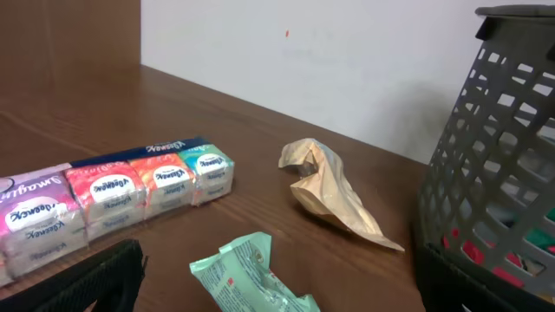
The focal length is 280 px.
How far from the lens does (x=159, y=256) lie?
275mm

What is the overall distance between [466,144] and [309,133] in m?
0.334

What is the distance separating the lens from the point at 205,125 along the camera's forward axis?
521mm

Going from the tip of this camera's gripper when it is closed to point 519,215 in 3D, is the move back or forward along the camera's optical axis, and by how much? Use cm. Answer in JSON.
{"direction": "forward", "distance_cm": 10.4}

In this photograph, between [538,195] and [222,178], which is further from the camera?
[222,178]

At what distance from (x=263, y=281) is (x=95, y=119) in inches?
15.66

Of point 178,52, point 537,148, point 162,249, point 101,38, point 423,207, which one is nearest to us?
point 537,148

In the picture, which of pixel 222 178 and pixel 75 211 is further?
pixel 222 178

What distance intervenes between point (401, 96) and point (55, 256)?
574 mm

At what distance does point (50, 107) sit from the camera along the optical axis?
45.3 cm

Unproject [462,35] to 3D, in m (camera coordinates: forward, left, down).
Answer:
(0.479, -0.315, -0.207)

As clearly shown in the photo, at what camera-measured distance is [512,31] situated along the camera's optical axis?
250 mm

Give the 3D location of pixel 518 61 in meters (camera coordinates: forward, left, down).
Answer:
(0.227, -0.194, -0.077)

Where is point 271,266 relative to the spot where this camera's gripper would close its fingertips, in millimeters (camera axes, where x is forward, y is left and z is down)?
(200, 7, 82)

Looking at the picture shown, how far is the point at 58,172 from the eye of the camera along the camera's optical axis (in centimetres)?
25.6

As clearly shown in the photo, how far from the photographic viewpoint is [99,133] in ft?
1.386

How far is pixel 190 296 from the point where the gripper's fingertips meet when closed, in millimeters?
195

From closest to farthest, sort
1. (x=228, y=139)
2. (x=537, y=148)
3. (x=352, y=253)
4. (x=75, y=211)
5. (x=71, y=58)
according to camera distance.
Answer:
(x=537, y=148) → (x=75, y=211) → (x=352, y=253) → (x=228, y=139) → (x=71, y=58)

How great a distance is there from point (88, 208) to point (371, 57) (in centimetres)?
51.1

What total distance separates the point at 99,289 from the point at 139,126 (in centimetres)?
44.4

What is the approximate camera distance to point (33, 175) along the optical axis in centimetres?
24.7

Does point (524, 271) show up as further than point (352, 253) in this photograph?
No

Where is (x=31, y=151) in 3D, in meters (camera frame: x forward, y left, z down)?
(0.358, 0.319, -0.007)

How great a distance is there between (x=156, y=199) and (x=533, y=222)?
317mm

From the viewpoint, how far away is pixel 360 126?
0.606 m

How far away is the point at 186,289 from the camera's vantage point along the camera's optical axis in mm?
254

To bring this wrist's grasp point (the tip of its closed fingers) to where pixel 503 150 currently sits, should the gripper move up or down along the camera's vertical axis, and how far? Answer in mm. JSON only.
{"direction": "up", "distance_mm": 39}
